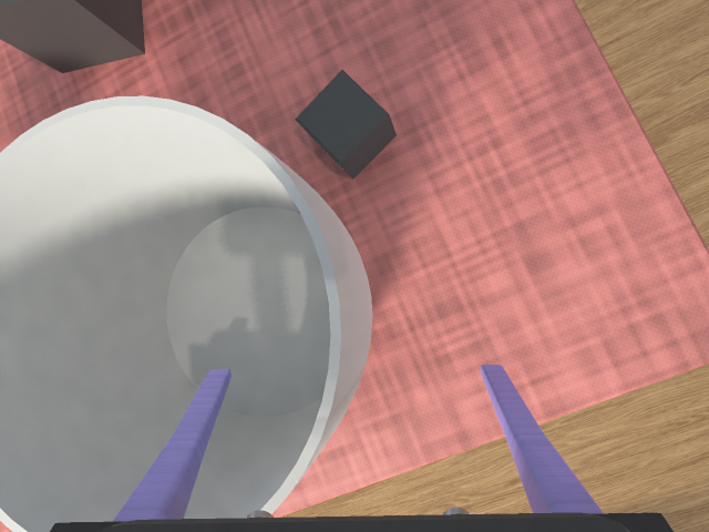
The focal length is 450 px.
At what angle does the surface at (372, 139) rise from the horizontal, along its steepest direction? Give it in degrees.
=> 89
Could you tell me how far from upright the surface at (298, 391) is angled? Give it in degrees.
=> 90
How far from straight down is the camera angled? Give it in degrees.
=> 12
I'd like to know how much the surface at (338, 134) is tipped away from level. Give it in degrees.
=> 0
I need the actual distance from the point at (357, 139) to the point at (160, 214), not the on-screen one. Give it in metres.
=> 0.10
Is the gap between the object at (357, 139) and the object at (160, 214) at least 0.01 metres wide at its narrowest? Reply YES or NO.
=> YES.
